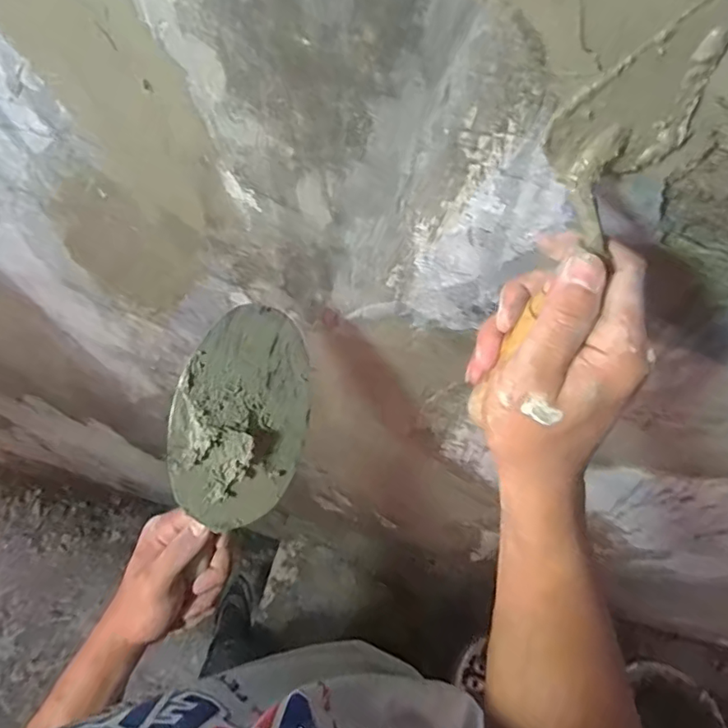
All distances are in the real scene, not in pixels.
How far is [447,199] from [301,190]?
0.320 feet

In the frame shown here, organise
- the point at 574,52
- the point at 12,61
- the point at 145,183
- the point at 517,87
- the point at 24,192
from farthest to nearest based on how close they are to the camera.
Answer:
the point at 24,192 > the point at 145,183 > the point at 12,61 > the point at 517,87 > the point at 574,52

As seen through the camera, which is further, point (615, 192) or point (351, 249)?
point (351, 249)

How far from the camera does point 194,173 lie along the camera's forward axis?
14.90 inches

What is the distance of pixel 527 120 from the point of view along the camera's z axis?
270mm

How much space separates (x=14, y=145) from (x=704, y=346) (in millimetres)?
539

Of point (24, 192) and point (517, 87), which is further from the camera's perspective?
point (24, 192)

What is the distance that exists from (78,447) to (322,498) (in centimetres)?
90.3

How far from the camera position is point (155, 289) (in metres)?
0.587

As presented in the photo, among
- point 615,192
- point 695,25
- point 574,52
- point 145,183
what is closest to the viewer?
point 695,25

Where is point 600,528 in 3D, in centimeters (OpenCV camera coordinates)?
(36.9, 25.6, 86.4)

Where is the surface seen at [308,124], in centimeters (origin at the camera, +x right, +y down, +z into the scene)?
(-3.1, -13.5, 30.4)

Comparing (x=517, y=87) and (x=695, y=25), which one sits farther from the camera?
(x=517, y=87)

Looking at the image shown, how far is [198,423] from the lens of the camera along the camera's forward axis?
400 mm

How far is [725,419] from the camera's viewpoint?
0.492m

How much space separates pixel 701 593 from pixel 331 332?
1219mm

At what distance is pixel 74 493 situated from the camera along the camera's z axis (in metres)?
2.078

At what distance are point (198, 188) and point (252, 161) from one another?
0.220 feet

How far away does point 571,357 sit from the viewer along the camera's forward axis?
0.258m

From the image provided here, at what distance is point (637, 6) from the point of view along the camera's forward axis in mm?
208

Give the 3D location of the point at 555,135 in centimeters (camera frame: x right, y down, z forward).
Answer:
(8.8, -10.6, 24.9)

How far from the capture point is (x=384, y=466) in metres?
1.109

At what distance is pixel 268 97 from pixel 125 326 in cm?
49.2
